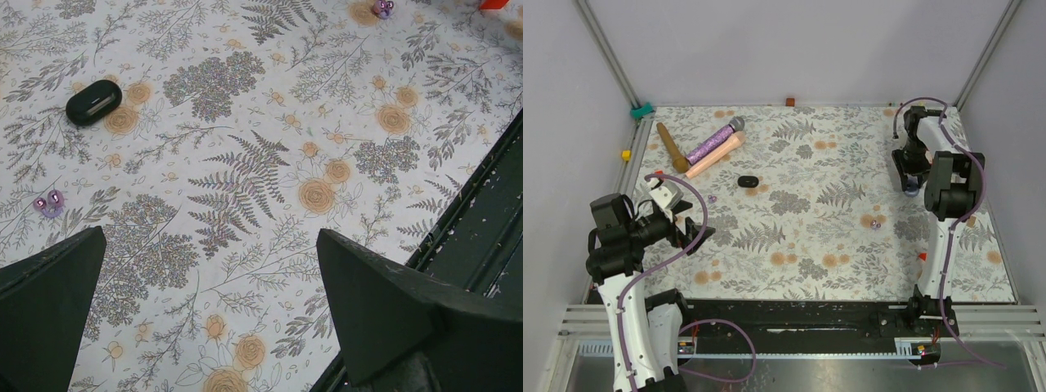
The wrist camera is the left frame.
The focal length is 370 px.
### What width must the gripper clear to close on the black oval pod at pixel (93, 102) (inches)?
1.5 in

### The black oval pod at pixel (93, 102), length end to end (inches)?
2.6 in

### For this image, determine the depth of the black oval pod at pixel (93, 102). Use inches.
15.8 in

